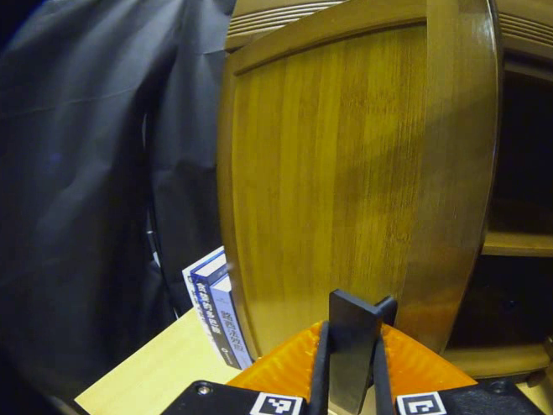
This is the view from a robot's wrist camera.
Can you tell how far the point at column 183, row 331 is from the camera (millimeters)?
About 540 mm.
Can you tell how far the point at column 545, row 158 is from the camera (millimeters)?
About 298 mm.
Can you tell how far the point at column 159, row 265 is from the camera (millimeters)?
About 710 mm.
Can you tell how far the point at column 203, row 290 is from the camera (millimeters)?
About 380 mm.
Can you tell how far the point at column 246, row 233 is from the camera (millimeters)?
About 270 mm.
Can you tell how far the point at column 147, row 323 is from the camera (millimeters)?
About 695 mm.
